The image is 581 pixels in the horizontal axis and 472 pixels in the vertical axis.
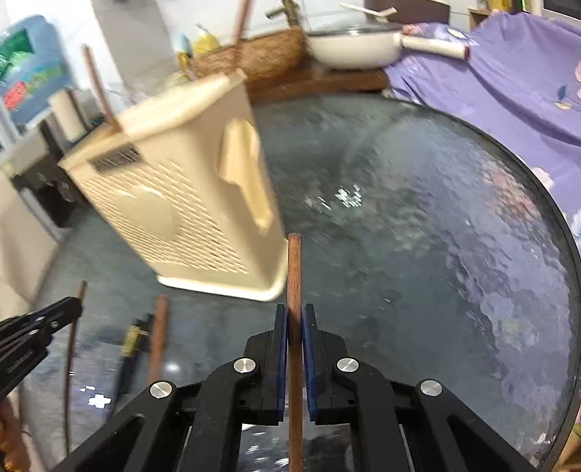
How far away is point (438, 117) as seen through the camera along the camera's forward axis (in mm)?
370

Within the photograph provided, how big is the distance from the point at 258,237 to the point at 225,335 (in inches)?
3.30

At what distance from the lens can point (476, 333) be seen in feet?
0.490

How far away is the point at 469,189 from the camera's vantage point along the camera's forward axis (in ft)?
0.803

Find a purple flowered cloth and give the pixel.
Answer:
(536, 103)

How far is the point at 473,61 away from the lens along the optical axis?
436 millimetres

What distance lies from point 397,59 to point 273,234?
2.223 feet

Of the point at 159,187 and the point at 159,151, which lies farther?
the point at 159,187

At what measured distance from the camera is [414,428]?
0.174ft

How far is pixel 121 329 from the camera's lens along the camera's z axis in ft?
0.742

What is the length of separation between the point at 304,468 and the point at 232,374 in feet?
0.377

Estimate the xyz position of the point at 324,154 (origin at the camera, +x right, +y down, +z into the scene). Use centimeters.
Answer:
(4.6, -11.0, 35.2)

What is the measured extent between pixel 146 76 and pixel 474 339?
115.1 centimetres

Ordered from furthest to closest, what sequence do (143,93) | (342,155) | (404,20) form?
(143,93)
(404,20)
(342,155)

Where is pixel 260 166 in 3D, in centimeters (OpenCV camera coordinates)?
(-2.1, -4.7, 18.1)

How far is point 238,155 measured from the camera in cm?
15.2

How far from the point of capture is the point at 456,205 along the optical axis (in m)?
0.234

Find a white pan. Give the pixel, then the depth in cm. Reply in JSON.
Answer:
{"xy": [350, 46], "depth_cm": 55.0}

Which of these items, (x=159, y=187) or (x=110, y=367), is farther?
(x=110, y=367)
